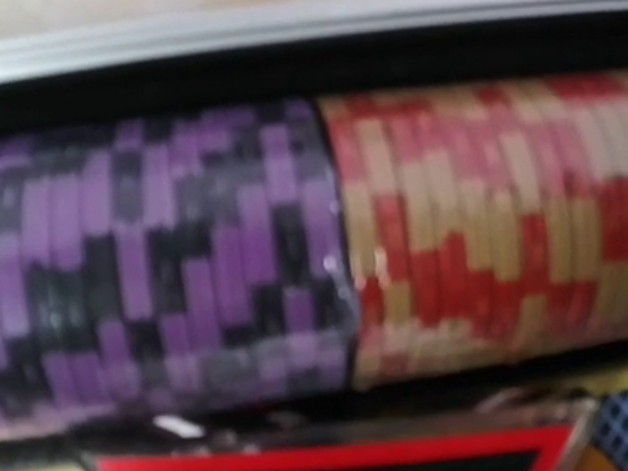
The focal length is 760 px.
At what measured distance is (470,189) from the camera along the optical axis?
87 millimetres

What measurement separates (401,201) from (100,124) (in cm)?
3.8

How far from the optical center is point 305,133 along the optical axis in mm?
89

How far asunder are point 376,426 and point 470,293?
0.020 meters

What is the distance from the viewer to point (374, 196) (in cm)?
8.6

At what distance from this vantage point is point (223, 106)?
95 mm

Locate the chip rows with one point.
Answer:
(389, 231)

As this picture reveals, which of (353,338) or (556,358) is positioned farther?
(556,358)

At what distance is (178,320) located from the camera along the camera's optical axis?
8.4 centimetres

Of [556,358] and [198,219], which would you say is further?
[556,358]

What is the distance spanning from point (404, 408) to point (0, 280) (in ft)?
0.166

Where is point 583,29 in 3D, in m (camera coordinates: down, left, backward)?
(-0.029, -0.038, -0.101)

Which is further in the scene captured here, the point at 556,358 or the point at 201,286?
the point at 556,358

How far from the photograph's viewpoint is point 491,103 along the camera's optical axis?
0.093 m

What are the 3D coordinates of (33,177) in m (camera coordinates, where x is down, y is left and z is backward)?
(-0.007, 0.032, -0.085)

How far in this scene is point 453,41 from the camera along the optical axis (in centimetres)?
9.9

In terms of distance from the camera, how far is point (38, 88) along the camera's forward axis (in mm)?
93

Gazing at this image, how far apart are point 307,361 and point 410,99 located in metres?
0.035
